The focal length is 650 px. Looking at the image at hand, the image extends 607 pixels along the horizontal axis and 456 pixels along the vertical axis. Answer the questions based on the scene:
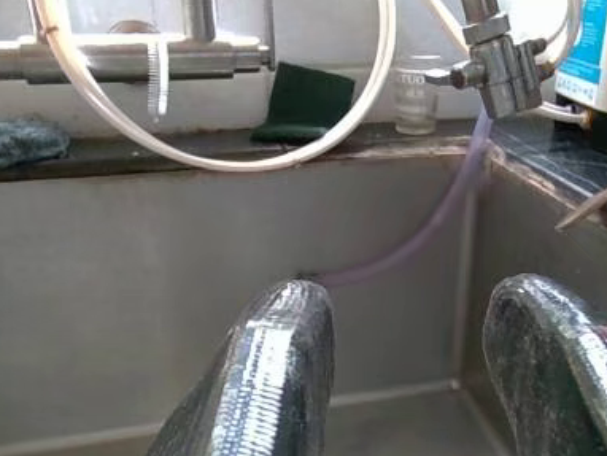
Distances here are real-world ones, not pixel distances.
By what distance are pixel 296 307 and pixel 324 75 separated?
44.1 cm

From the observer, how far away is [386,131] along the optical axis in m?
0.509

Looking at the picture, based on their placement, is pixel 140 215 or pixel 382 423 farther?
pixel 382 423

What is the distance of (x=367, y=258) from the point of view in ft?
1.661

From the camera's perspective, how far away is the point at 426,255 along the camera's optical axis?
51.5 centimetres

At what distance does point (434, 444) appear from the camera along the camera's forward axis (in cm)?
49.8

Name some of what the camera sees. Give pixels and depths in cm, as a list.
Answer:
- dark sponge [305,104]: 50.8 cm

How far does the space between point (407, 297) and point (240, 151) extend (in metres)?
0.183

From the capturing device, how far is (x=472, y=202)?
49.7 cm

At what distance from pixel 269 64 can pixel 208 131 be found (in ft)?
0.268

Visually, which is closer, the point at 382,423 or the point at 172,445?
the point at 172,445

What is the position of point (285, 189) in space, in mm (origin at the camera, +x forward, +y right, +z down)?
(477, -13, -28)

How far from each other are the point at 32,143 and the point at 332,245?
8.73 inches

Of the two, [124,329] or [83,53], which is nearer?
[83,53]

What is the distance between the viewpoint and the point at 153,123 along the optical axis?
0.500 m

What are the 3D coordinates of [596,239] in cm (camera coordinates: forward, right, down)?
(34.4, 16.6, 0.6)

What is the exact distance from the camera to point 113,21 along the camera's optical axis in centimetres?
48.1

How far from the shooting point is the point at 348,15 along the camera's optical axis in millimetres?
499
